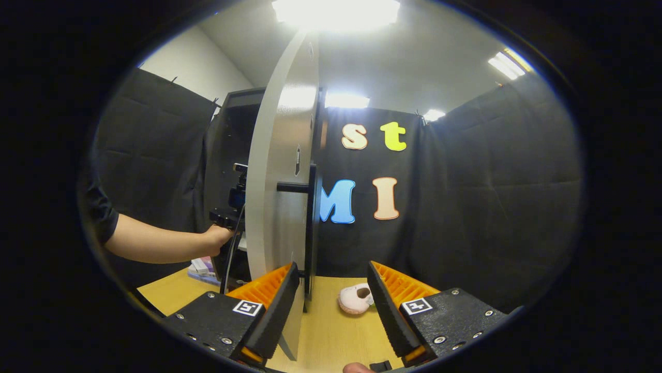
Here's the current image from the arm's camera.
Ranking the spot at pixel (x=357, y=213) and the spot at pixel (x=459, y=224) by depth, the farther comes out as the spot at pixel (x=357, y=213).
From where the picture was taken, the spot at pixel (x=197, y=142) is about 56.7 cm away.
The 3D distance between the spot at pixel (x=390, y=79) and the spot at pixel (x=458, y=176) comes to 107.9 cm.
The real-world distance between the spot at pixel (x=357, y=213) and the spot at pixel (x=356, y=141) is approximately 54.8 cm.
Relative to the camera, the spot at pixel (x=458, y=176) sits at a depth of 70.8 cm.
Seen from the camera, the spot at pixel (x=327, y=204) lies at a depth of 95.5 cm.
The spot at pixel (x=356, y=141) appears at a camera distance of 108.5 cm.
Along the camera's viewing axis, the spot at pixel (x=390, y=79) is 105.8 cm out.
